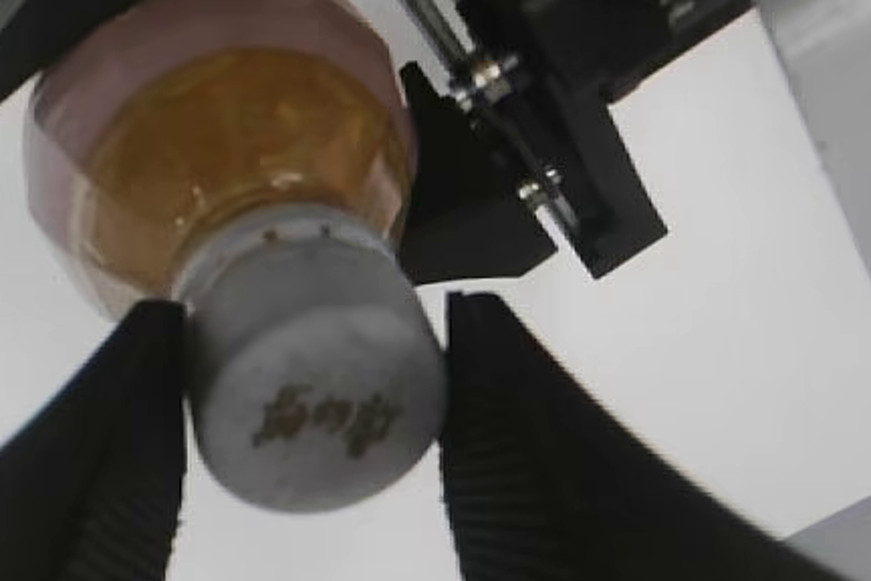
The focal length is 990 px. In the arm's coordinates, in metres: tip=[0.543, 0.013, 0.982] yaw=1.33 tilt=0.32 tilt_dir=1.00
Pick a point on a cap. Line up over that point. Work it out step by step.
Cap: pixel (323, 400)
Spot straight below the gripper: (319, 376)
Offset right in the picture ≈ -0.003 m
Offset up in the picture ≈ 0.008 m, after correcting for the viewing angle (in raw pixels, the point is below the landing spot)
Picture right, in the arm's axes = (cos(yaw), sin(yaw)) = (cos(1.33), sin(1.33)) = (0.238, 0.971)
Picture up, in the arm's axes = (-sin(yaw), cos(yaw)) = (-0.971, 0.238)
Move = offset right × picture right + offset up × picture up = -0.003 × (0.238, 0.971) + 0.008 × (-0.971, 0.238) = (-0.008, -0.001) m
New position = tip + move = (0.543, 0.013) + (-0.008, -0.001) = (0.535, 0.012) m
Length of the move = √((-0.008)² + (-0.001)²) = 0.008 m
Lined up before the move (within 0.02 m)? 0.008 < 0.02, so yes
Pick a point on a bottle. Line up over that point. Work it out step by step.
Bottle: pixel (226, 156)
Spot straight below the gripper: (319, 376)
Offset right in the picture ≈ -0.004 m
Offset up in the picture ≈ 0.017 m
Picture right, in the arm's axes = (cos(yaw), sin(yaw)) = (cos(1.33), sin(1.33)) = (0.238, 0.971)
Picture up, in the arm's axes = (-sin(yaw), cos(yaw)) = (-0.971, 0.238)
Move = offset right × picture right + offset up × picture up = -0.004 × (0.238, 0.971) + 0.017 × (-0.971, 0.238) = (-0.017, 0.000) m
New position = tip + move = (0.543, 0.013) + (-0.017, 0.000) = (0.526, 0.013) m
Length of the move = √((-0.017)² + 0.000²) = 0.017 m
Lined up before the move (within 0.02 m)? 0.017 < 0.02, so yes
